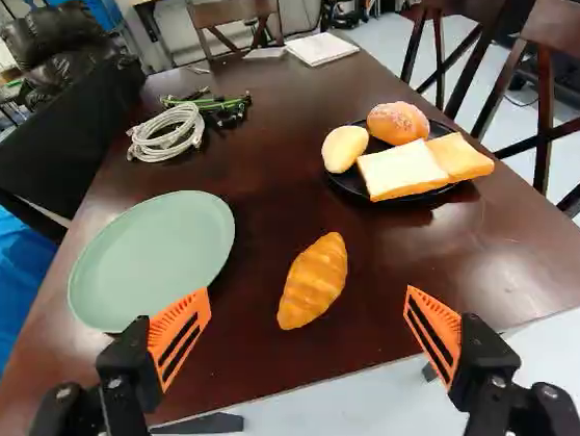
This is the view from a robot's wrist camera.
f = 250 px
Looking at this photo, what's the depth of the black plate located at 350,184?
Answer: About 423 mm
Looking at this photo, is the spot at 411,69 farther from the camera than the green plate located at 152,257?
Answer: Yes
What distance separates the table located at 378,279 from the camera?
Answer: About 305 mm
